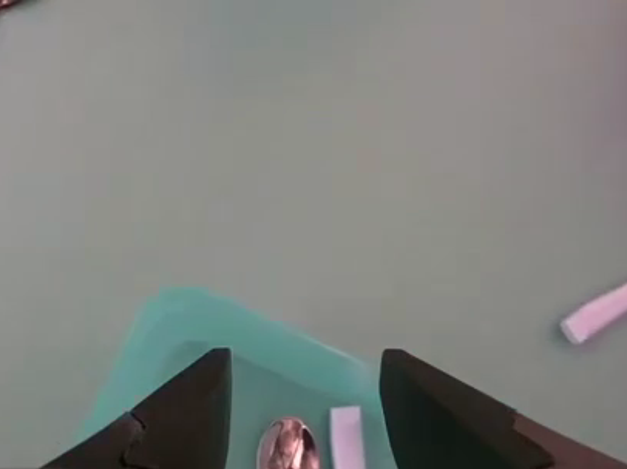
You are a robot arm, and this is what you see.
Operator: If the pale teal tray near column 167, row 334 were knocked straight sideways toward the closer of the photo's left and right edges, which edge would it head for, right or left?
Robot: Left.
Operator: Pulling the pale teal tray near column 167, row 334 toward the side edge of the photo it's closest to: right or left?
Robot: Left.
